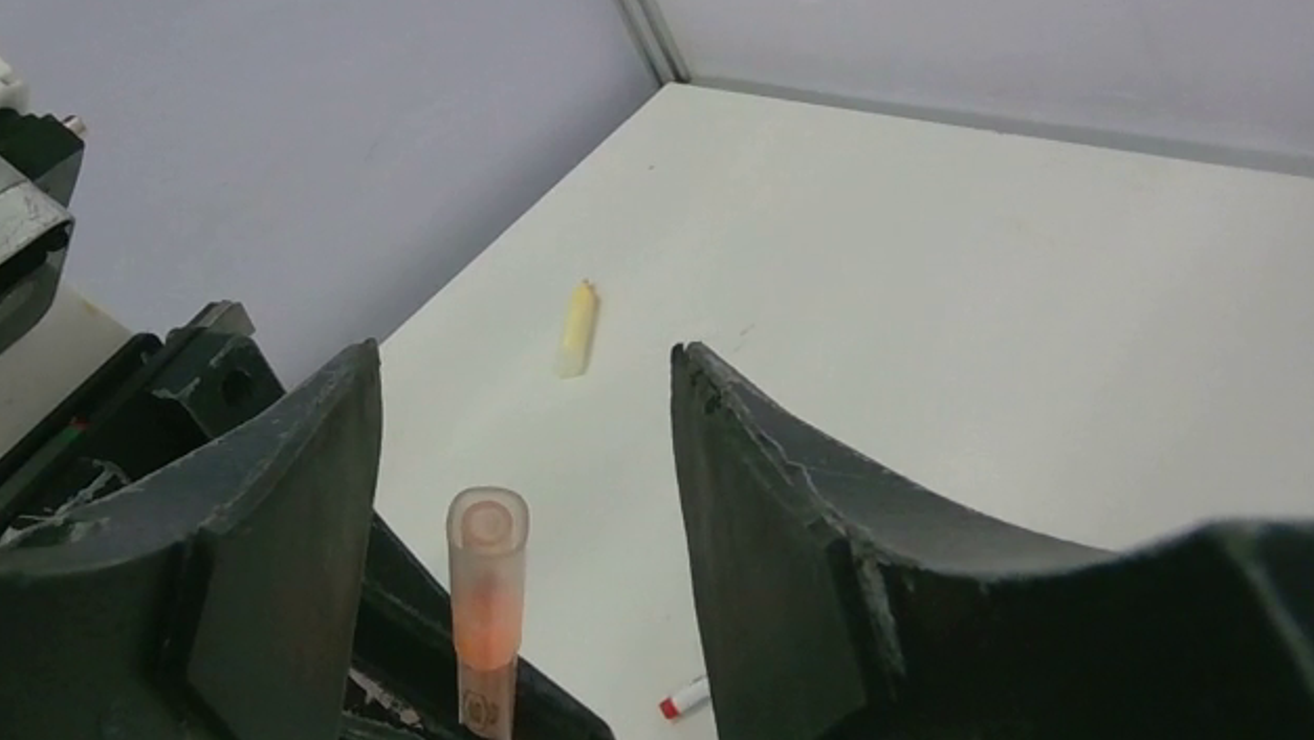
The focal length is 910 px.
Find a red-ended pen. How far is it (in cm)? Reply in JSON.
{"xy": [677, 709], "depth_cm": 46.5}
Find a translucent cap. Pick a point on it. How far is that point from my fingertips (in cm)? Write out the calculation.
Where the fingertips would meet: pixel (524, 358), depth ≈ 15.0 cm
Translucent cap: pixel (485, 516), depth ≈ 14.2 cm
Forward = object depth - fingertip depth = 14.2 - 15.0 = -0.8 cm
Right of the fingertips ≈ -0.6 cm
Down from the fingertips ≈ 2.4 cm
Distance = sqrt(forward^2 + right^2 + down^2) = sqrt((-0.8)^2 + (-0.6)^2 + 2.4^2) = 2.6 cm
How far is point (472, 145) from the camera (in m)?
0.911
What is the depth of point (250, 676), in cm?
7.7
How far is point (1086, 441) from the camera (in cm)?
47.0
